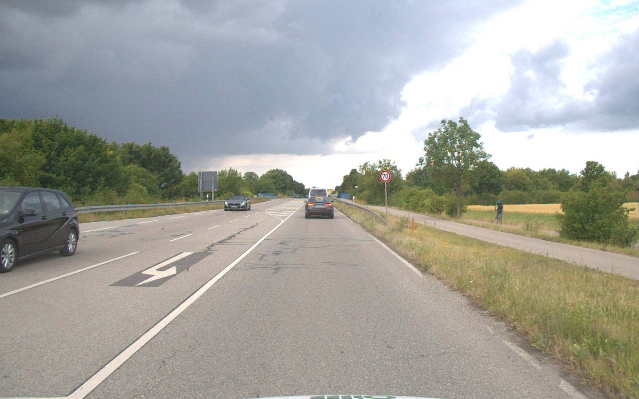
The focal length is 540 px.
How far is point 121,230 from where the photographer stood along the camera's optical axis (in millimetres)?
21186

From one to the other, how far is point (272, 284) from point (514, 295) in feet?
12.9

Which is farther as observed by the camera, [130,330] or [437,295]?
[437,295]

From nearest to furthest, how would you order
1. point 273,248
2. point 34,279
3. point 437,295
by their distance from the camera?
point 437,295 → point 34,279 → point 273,248

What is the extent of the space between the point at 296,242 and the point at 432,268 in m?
6.88

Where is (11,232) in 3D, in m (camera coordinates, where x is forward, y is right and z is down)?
(10.25, -5.97, 0.66)

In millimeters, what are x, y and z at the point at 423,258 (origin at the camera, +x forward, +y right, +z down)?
(11393, 2098, 1257)

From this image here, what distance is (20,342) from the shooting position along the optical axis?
5487 millimetres

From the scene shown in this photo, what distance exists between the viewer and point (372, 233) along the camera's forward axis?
20.8m

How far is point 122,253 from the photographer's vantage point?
1341 cm

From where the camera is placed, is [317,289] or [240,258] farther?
[240,258]

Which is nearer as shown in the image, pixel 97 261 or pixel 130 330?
pixel 130 330

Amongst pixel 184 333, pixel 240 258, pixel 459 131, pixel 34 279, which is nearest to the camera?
pixel 184 333

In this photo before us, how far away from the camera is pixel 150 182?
203 ft

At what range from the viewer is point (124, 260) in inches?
475

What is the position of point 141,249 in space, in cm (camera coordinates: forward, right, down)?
(1437, -489, 135)

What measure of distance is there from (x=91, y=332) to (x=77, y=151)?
3743 cm

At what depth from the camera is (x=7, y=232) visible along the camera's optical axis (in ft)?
34.0

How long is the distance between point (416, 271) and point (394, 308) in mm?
3539

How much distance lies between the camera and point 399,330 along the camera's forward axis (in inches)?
243

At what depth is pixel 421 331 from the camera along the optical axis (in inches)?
243

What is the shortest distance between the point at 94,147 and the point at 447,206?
28167 mm

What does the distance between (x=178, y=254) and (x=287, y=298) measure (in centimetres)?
631
